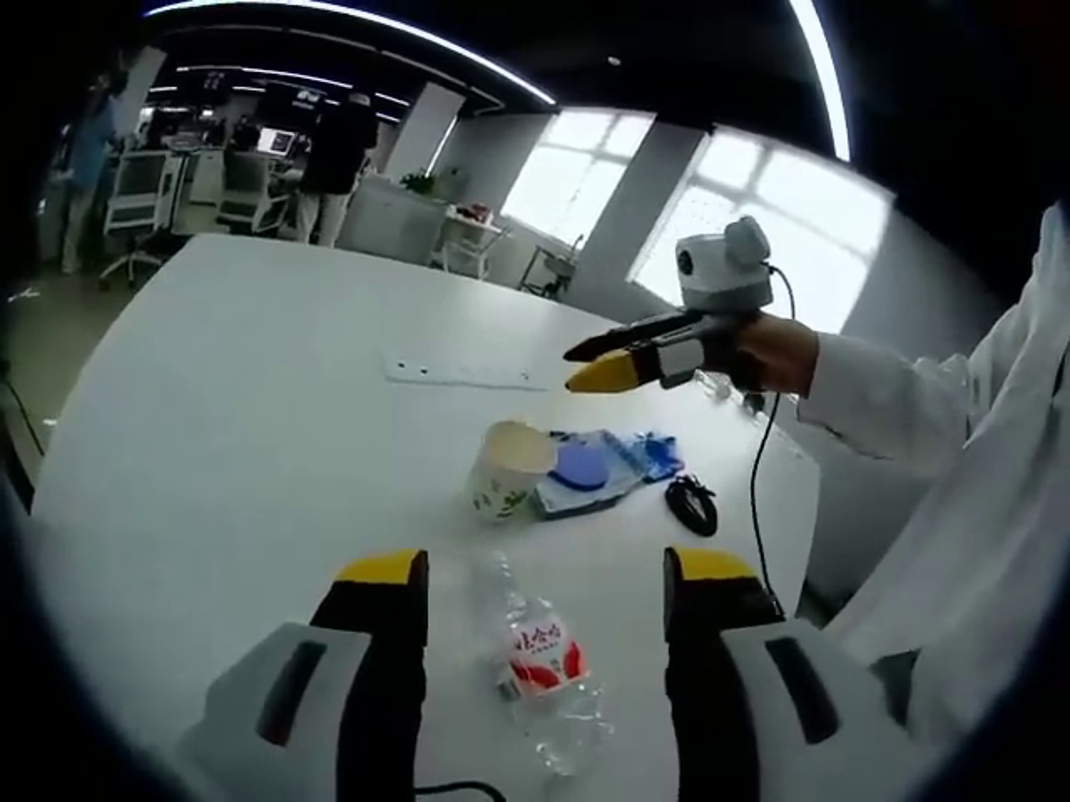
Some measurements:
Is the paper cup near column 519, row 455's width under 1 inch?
no
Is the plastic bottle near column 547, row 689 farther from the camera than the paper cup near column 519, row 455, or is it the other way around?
paper cup
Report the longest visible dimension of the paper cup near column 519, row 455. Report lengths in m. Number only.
0.093
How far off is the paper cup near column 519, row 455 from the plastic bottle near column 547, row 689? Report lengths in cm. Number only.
19.6
